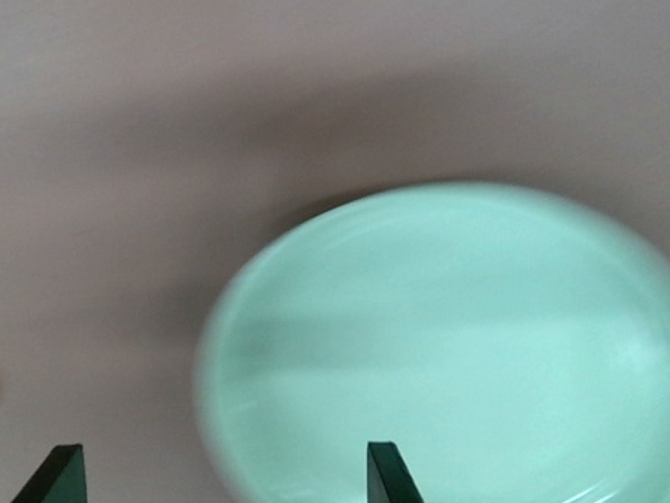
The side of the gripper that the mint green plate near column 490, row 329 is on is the right.
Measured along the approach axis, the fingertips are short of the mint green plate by 3 inches.
